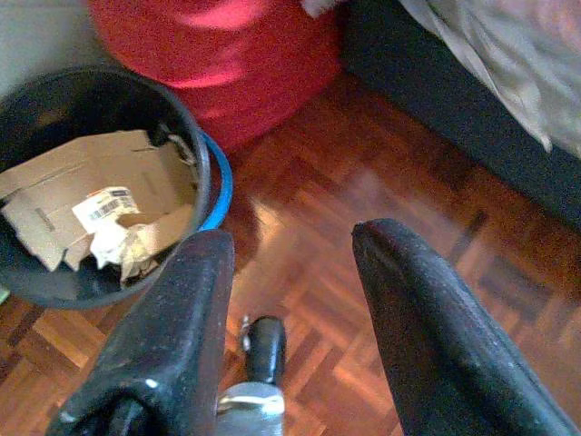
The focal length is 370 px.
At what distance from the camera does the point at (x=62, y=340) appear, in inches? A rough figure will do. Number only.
26

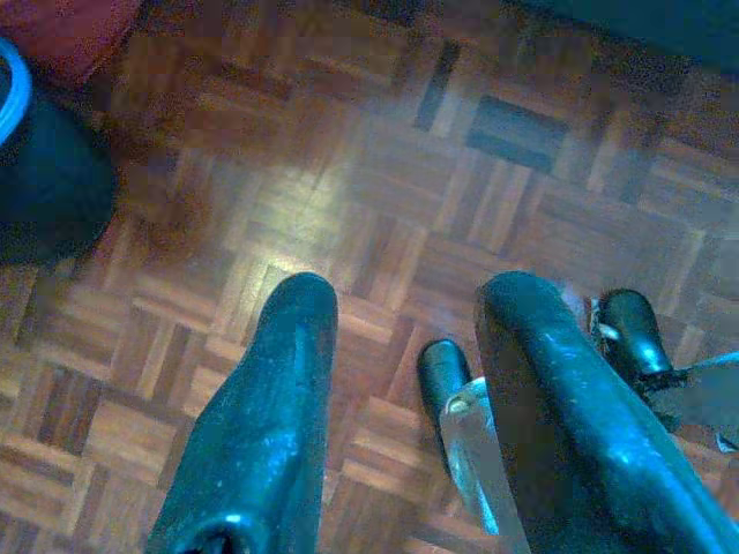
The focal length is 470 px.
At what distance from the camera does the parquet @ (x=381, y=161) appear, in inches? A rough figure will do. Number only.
25

